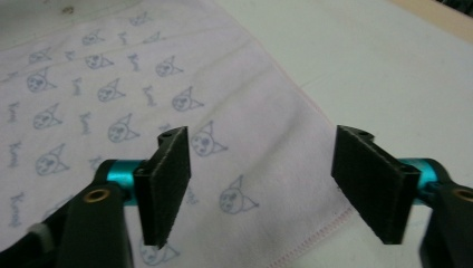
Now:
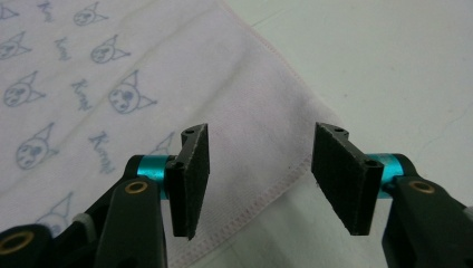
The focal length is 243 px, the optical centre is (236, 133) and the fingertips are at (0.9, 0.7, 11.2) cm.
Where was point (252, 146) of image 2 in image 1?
[304, 191]
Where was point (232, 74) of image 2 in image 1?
[287, 130]
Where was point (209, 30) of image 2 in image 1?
[266, 89]
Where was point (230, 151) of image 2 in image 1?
[287, 194]
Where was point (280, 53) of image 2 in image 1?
[325, 113]
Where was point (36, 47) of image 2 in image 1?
[129, 92]
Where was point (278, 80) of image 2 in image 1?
[324, 138]
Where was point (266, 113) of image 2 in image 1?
[314, 165]
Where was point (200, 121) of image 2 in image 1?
[263, 168]
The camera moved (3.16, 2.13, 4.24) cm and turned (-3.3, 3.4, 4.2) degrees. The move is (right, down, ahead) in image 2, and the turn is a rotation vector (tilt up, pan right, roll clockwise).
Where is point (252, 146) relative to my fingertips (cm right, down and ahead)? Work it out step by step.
In image 1: (304, 191)
Lens distortion: small
With the camera's turn undone = (304, 191) rotated by (3.3, -3.4, -4.2) degrees = (291, 171)
Shift in x = 291 - 252 = 39 px
Pixels from centre = 291 - 236 = 55 px
Depth = (focal length · move right - pixels from centre · move ahead) / shift = (243 · 3.16 - 55 · 4.24) / 39 = (767.88 - 233.2) / 39 = 534.68 / 39 = 13.7 cm
Right of the camera = (x - centre x) · depth / focal length = (252 - 236) · 13.7 / 243 = 0.9 cm
Down from the camera = (y - centre y) · depth / focal length = (146 - 133) · 13.7 / 243 = 0.7 cm
From the fingertips = (right, down, depth) - fingertips = (0.9, 0.7, 13.7) - (0.9, 0.7, 11.2) = (0.0, 0.0, 2.5) cm
If I closed now, would that point be between the fingertips? no
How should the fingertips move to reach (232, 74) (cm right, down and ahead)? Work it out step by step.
In image 1: (287, 130)
Lens distortion: small
With the camera's turn undone = (287, 130) rotated by (3.3, -3.4, -4.2) degrees = (271, 113)
Shift in x = 271 - 232 = 39 px
Pixels from centre = 271 - 236 = 35 px
Depth = (focal length · move right - pixels from centre · move ahead) / shift = (243 · 3.16 - 35 · 4.24) / 39 = (767.88 - 148.4) / 39 = 619.48 / 39 = 15.9 cm
Right of the camera = (x - centre x) · depth / focal length = (232 - 236) · 15.9 / 243 = -0.3 cm
Down from the camera = (y - centre y) · depth / focal length = (74 - 133) · 15.9 / 243 = -3.9 cm
From the fingertips = (right, down, depth) - fingertips = (-0.3, -3.9, 15.9) - (0.9, 0.7, 11.2) = (-1.2, -4.6, 4.7) cm
If I closed now, would that point be between the fingertips? no
